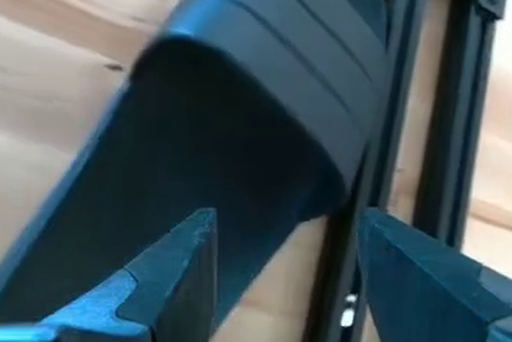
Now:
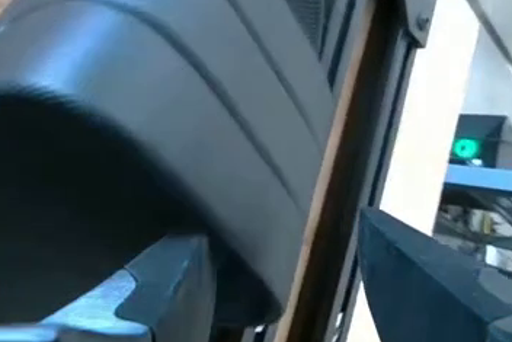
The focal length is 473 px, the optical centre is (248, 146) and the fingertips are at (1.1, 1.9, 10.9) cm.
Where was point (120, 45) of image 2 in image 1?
[221, 13]
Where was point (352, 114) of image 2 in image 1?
[440, 90]
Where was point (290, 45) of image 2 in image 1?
[342, 16]
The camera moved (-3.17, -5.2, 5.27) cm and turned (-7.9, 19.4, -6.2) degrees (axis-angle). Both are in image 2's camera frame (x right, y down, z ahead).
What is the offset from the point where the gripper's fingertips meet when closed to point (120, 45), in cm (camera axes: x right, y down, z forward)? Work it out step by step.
In image 1: (221, 13)
Lens distortion: small
Without the rotation = (221, 13) rotated by (7.9, -19.4, 6.2) degrees = (65, -87)
Parallax in y = -87 - 45 = -132 px
Pixels from centre = -87 - 146 = -233 px
Depth = (focal length * move down - pixels from centre * move ahead) / parallax = (473 * (-5.2) - (-233) * 5.27) / (-132) = (-2459.6 - (-1227.91)) / (-132) = -1231.69 / (-132) = 9.3 cm
Right of the camera = (x - centre x) * depth / focal length = (120 - 248) * 9.3 / 473 = -2.5 cm
Down from the camera = (y - centre y) * depth / focal length = (45 - 146) * 9.3 / 473 = -2.0 cm
From the fingertips = (right, down, depth) - fingertips = (-2.5, -2.0, 9.3) - (1.1, 1.9, 10.9) = (-3.6, -3.9, -1.6) cm
Between the fingers? no
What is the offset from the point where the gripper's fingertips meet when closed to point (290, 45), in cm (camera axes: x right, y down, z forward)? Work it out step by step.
In image 1: (342, 16)
Lens distortion: small
Without the rotation = (342, 16) rotated by (7.9, -19.4, 6.2) degrees = (199, -53)
Parallax in y = -53 - 45 = -98 px
Pixels from centre = -53 - 146 = -199 px
Depth = (focal length * move down - pixels from centre * move ahead) / parallax = (473 * (-5.2) - (-199) * 5.27) / (-98) = (-2459.6 - (-1048.73)) / (-98) = -1410.87 / (-98) = 14.4 cm
Right of the camera = (x - centre x) * depth / focal length = (290 - 248) * 14.4 / 473 = 1.3 cm
Down from the camera = (y - centre y) * depth / focal length = (45 - 146) * 14.4 / 473 = -3.1 cm
From the fingertips = (right, down, depth) - fingertips = (1.3, -3.1, 14.4) - (1.1, 1.9, 10.9) = (0.2, -5.0, 3.5) cm
Between the fingers? no
